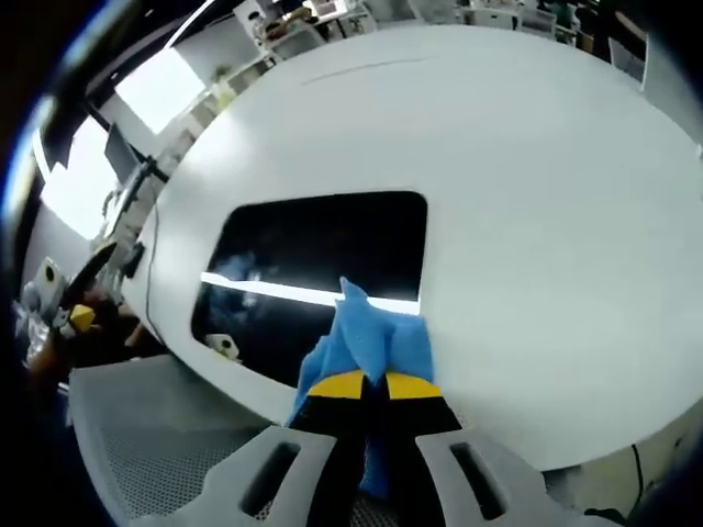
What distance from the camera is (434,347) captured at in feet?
0.424

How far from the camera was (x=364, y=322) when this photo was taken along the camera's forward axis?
0.114m

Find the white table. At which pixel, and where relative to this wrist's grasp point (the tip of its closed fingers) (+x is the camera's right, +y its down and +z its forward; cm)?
(549, 220), offset (13.1, -9.3, 0.4)

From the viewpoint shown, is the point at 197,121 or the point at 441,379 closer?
the point at 441,379

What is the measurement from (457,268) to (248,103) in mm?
714

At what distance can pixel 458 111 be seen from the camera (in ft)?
0.667

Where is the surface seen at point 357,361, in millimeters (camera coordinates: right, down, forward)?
(-2, 44, 105)

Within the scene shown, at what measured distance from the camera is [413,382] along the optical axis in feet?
0.307

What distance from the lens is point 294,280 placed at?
174 mm

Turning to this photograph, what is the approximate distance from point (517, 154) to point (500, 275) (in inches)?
4.96

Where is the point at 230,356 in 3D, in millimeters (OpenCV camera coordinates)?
(-116, 76, 168)

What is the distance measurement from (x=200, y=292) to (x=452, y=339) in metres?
0.251

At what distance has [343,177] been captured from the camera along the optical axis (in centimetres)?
20.7

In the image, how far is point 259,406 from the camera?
146 mm

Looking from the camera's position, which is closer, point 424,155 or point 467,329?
point 467,329

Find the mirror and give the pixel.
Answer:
[319, 264]

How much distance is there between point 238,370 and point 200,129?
4.282 m

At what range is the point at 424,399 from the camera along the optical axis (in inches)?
3.19

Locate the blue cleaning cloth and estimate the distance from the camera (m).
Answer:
(368, 335), 0.109 m

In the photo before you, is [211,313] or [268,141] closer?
[211,313]
